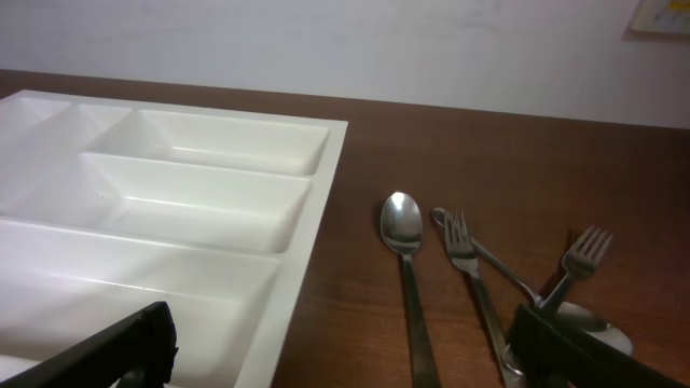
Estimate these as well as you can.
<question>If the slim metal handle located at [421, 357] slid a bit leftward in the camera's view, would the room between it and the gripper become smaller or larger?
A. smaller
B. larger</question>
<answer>A</answer>
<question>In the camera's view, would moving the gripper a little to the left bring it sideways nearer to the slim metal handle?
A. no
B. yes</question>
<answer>A</answer>
